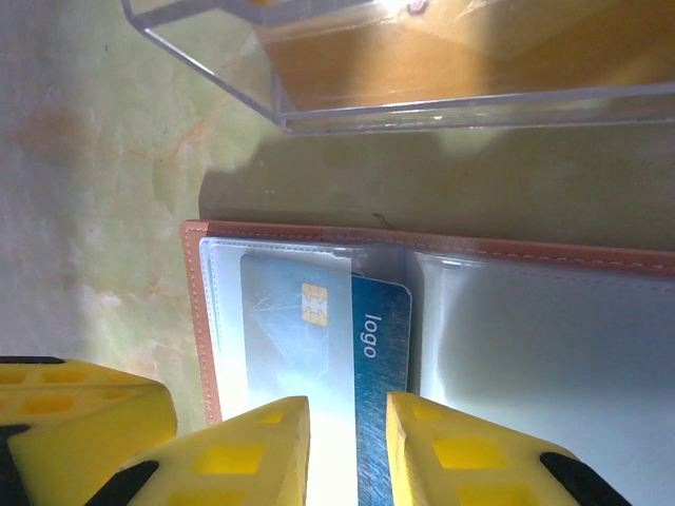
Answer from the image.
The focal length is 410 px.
Operator: lateral delta fingertips to the blue credit card at (381, 305)
[cm] Number only. Use signs: + is right.
Robot: 0.8
Operator: What forward distance along the gripper's pointing direction separates the fingertips from the blue credit card at (381, 305) in cm? Number only.
Robot: 1.5
Operator: For the blue credit card at (381, 305), give the up-or-down offset from the gripper's boresight in the wrist image. [cm] Number only. Count up as positive.
Robot: 2.0
